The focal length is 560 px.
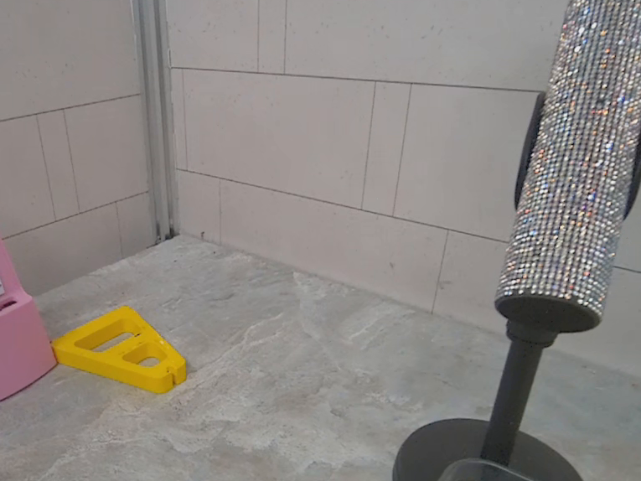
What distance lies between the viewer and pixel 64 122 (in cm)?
67.4

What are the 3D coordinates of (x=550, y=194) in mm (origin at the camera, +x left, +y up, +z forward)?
(-89, 14, 258)

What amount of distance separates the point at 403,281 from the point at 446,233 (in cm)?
6.7

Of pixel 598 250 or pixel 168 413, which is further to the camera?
pixel 168 413

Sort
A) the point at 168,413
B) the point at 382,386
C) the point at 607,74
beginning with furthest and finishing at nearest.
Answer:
the point at 382,386
the point at 168,413
the point at 607,74

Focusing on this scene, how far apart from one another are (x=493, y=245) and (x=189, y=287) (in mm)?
316

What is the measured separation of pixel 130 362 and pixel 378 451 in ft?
0.717

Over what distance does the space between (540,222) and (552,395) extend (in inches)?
11.20

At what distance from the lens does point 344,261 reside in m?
0.652

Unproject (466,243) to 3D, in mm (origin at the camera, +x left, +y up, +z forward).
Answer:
(-128, -8, 572)

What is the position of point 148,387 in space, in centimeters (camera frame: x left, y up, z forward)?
(14.8, -11.7, 45.5)

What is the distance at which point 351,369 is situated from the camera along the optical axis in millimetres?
508

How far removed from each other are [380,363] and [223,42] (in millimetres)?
383

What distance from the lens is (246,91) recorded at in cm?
67.1

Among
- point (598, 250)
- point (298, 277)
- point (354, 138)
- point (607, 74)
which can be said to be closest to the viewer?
point (598, 250)

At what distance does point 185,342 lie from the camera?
1.751 ft

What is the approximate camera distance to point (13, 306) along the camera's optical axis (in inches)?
17.07

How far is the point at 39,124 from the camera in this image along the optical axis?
64.8 cm

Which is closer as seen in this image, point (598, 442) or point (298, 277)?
point (598, 442)

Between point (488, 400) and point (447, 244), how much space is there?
0.511 feet

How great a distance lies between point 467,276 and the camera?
0.578 meters

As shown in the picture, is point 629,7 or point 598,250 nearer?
point 598,250

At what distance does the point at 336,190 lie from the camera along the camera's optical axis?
24.94 inches
